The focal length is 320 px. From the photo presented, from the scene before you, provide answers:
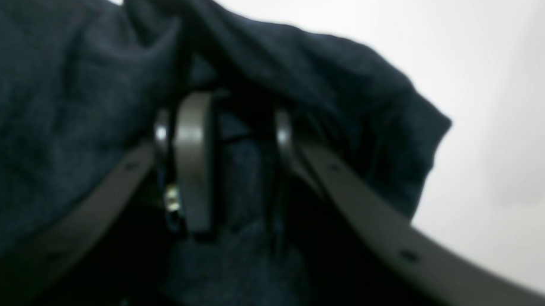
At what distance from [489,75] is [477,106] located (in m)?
0.016

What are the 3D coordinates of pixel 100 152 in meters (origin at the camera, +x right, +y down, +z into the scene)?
(-0.057, 0.000, 0.101)

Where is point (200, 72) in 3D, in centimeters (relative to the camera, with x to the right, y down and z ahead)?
(-2.5, -2.8, 11.0)

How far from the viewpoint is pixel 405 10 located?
0.478 ft

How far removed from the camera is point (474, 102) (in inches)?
6.78

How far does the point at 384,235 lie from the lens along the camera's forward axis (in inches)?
2.65

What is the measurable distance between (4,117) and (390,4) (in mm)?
151

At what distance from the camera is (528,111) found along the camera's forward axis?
0.622ft

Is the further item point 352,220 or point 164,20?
point 164,20

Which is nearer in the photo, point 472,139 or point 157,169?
point 157,169

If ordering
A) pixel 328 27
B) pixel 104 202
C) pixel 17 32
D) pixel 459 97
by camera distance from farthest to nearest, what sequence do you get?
pixel 459 97 → pixel 328 27 → pixel 17 32 → pixel 104 202

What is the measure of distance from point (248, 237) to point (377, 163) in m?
0.058

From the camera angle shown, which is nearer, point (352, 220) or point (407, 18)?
point (352, 220)

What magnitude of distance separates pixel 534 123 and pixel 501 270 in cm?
8.7

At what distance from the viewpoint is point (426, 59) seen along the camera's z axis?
155 millimetres

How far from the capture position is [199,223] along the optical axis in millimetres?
97

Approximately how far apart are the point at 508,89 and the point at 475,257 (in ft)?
0.306

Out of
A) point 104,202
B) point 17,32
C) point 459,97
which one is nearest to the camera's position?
point 104,202

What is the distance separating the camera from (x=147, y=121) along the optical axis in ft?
0.341

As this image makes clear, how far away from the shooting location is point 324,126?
0.124m

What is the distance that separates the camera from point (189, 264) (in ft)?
0.360

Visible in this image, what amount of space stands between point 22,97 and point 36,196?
0.032 meters

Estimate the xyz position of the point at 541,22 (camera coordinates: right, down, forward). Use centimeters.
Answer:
(13.7, -6.7, 18.0)
